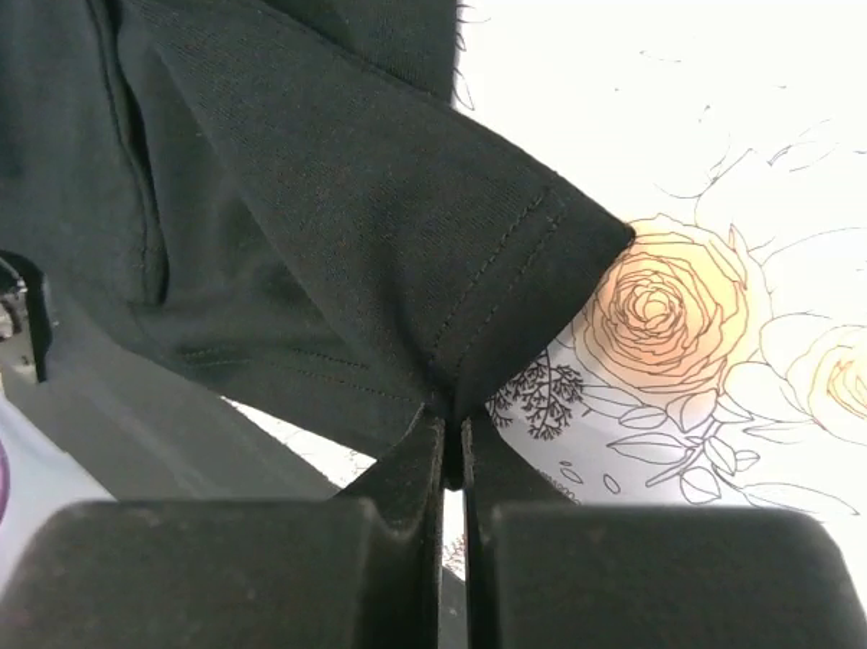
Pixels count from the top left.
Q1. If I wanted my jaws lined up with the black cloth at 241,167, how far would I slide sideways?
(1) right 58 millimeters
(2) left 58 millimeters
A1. (2) left 58 millimeters

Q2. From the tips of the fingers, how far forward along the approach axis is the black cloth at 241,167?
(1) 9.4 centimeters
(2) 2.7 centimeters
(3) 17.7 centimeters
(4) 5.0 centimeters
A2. (4) 5.0 centimeters

